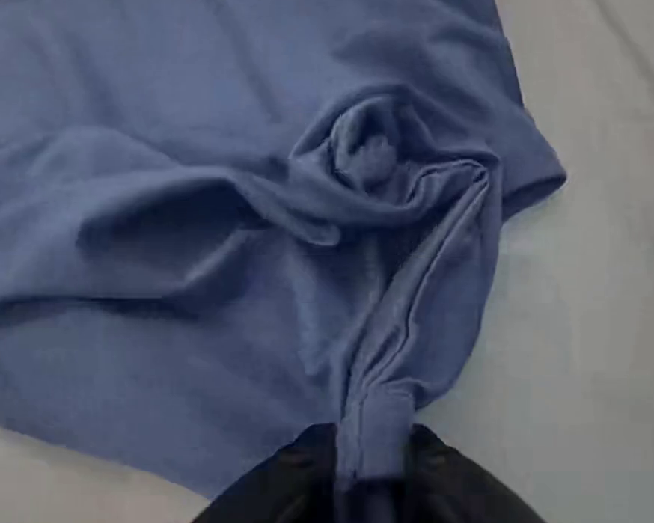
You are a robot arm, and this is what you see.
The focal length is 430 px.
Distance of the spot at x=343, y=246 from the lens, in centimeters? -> 14.6 centimeters.
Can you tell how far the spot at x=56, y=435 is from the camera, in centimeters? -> 15.0 centimeters.
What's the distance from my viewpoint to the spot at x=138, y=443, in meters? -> 0.142 meters.
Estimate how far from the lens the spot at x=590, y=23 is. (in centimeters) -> 17.7 centimeters.
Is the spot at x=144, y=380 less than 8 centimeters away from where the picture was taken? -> Nope.
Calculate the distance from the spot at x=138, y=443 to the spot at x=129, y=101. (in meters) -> 0.161 meters.
